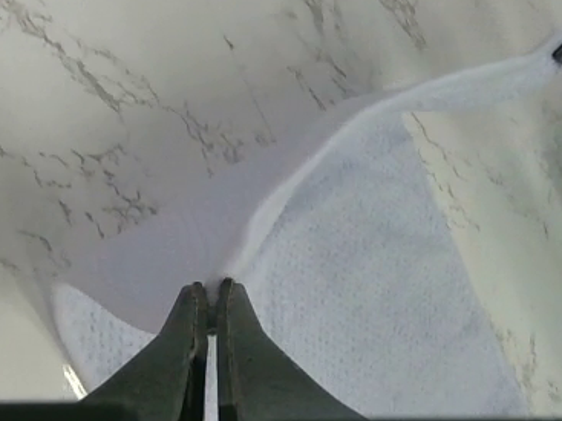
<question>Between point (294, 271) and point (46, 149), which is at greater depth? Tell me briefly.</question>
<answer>In this photo, of point (294, 271) and point (46, 149), the more distant one is point (294, 271).</answer>
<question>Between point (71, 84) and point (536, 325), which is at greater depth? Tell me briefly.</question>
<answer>In this photo, of point (71, 84) and point (536, 325), the more distant one is point (536, 325).</answer>
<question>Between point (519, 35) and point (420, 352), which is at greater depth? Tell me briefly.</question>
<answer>In this photo, of point (519, 35) and point (420, 352), the more distant one is point (519, 35).</answer>
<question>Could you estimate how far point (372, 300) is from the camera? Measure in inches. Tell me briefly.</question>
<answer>The estimated depth of point (372, 300) from the camera is 13.2 in.</answer>
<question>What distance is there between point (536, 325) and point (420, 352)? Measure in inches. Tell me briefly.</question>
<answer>Point (536, 325) and point (420, 352) are 5.0 in apart.</answer>
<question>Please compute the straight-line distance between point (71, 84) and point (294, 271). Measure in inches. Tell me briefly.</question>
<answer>The vector from point (71, 84) to point (294, 271) has a length of 5.5 in.</answer>
